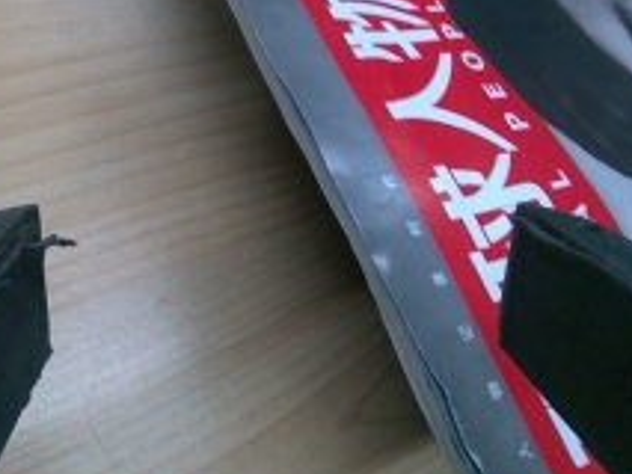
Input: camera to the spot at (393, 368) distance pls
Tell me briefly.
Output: Roughly 18.8 cm.
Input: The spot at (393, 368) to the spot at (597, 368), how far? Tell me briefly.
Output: Straight line: 10.5 cm.
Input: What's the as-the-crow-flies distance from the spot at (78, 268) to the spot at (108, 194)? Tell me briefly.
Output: Straight line: 2.5 cm.
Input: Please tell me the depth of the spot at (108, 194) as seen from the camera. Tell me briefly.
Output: 17.6 cm, roughly.
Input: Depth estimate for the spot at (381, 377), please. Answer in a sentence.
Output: Its depth is about 18.5 cm.
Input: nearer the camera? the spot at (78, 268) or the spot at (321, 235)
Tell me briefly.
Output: The spot at (78, 268), by the look of it.
